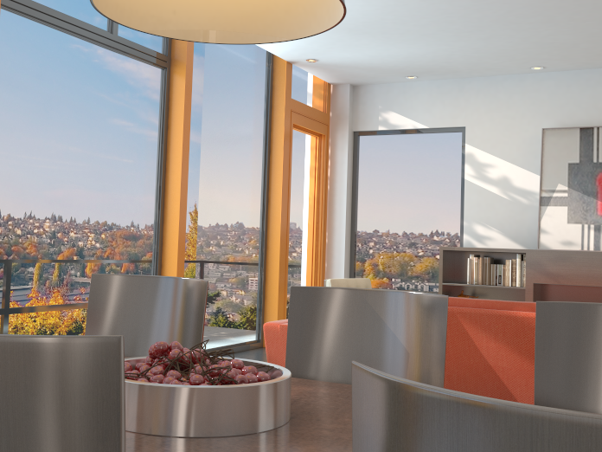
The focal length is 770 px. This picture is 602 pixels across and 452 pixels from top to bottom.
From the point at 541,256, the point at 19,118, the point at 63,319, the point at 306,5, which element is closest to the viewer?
the point at 306,5

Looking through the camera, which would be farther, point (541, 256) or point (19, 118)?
point (541, 256)

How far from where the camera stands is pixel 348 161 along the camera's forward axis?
950 centimetres

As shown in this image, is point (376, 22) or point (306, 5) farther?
point (376, 22)

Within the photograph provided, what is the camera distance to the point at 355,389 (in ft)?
2.53

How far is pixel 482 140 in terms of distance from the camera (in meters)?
8.93

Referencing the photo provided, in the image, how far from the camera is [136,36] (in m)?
6.31

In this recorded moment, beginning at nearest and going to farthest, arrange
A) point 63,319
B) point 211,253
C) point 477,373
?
point 477,373, point 63,319, point 211,253

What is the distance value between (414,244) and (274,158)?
2.09 metres

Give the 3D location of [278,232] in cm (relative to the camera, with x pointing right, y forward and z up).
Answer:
(-25, 838, -7)

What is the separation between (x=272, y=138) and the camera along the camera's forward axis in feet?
27.7

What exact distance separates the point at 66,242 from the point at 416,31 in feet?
12.3

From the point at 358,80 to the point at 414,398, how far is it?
29.2 feet

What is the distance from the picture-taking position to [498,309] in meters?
4.07

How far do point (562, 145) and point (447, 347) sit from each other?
4960 millimetres

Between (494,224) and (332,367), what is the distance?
6.88 metres

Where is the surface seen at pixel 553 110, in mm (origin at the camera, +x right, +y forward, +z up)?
(2799, 8607, 1283)

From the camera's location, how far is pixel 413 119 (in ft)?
30.5

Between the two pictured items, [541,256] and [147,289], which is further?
[541,256]

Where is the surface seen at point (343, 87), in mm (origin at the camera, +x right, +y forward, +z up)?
(533, 9542, 1721)

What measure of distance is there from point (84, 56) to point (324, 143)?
420cm

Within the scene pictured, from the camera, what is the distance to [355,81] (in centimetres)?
938

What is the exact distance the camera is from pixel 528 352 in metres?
3.95
